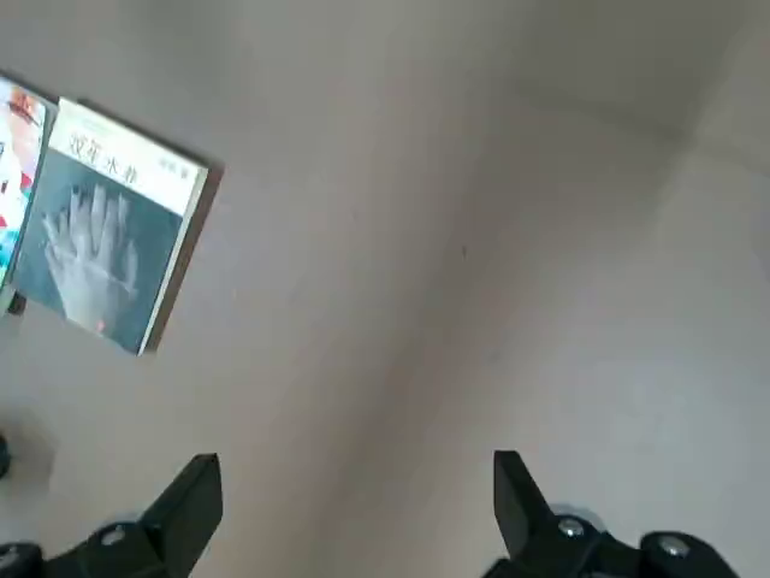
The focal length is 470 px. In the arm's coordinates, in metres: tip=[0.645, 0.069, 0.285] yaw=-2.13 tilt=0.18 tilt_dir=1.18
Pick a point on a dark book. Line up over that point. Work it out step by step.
Dark book: at (114, 226)
Spot straight below the gripper: (433, 306)
Offset right in the picture ~ -0.315 m
Offset up in the picture ~ 0.075 m
Picture right, in the arm's axes = (cos(yaw), sin(yaw)) = (cos(-2.13), sin(-2.13)) = (-0.531, -0.848)
Picture up, in the arm's axes = (-sin(yaw), cos(yaw)) = (0.848, -0.531)
Move = offset right * picture right + offset up * picture up = -0.315 * (-0.531, -0.848) + 0.075 * (0.848, -0.531) = (0.231, 0.227) m
Goal = tip + move = (0.645, 0.069) + (0.231, 0.227) = (0.876, 0.296) m
Length of the move = sqrt(0.231**2 + 0.227**2) = 0.324 m
Already lined up (within 0.02 m)? 0.324 >= 0.02, so no
